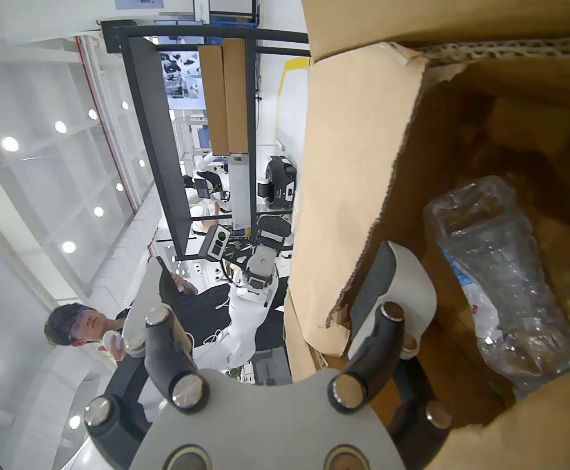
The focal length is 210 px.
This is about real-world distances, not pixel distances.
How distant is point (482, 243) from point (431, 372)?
0.13 meters

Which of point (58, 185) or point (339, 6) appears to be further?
point (58, 185)

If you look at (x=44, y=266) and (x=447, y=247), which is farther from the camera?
(x=44, y=266)

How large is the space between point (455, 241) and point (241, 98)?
67.0cm

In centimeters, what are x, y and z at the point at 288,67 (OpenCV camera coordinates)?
(7.6, -175.9, 216.4)

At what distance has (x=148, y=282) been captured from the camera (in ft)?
0.32

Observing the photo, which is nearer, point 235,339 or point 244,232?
point 235,339

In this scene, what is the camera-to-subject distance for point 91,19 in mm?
2546

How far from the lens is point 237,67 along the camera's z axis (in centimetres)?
58.1

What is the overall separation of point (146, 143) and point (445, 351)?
0.81 metres

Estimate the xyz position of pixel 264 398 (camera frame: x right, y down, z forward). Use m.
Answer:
(-0.005, 0.043, 0.057)

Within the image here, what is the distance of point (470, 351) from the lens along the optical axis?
0.20m

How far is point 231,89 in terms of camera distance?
0.61m

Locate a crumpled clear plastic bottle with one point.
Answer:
[494,276]

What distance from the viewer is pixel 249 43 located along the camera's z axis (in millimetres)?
542

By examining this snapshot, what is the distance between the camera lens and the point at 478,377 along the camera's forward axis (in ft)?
0.63

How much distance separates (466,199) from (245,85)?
2.165ft

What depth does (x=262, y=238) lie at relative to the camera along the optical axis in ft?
1.24
